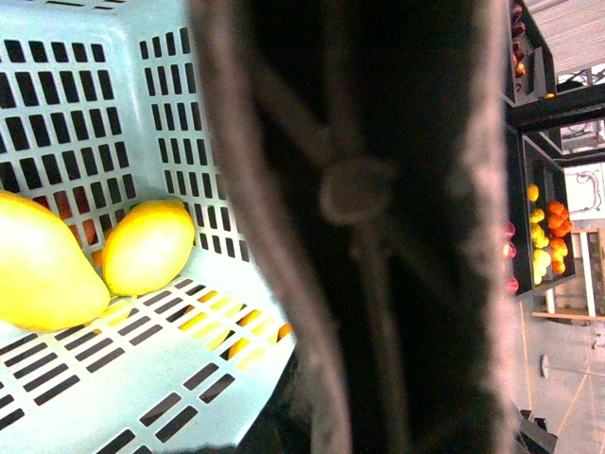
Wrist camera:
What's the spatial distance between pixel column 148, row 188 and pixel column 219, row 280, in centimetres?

approximately 10.0 centimetres

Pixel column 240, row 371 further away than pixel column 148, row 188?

no

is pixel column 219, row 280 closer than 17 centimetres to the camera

no

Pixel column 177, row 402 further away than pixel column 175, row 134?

no

